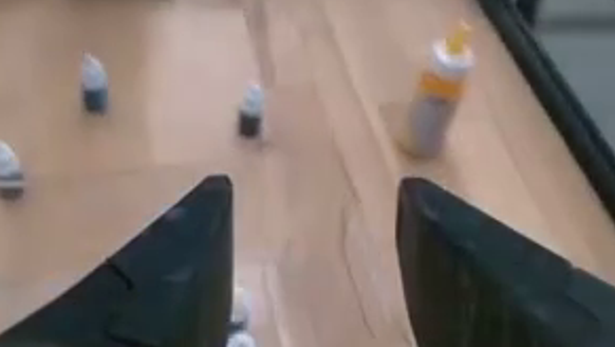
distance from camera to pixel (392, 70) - 62.1 cm
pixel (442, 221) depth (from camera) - 8.9 cm
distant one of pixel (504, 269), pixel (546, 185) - Pixel (546, 185)
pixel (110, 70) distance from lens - 56.7 cm
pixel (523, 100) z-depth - 61.8 cm
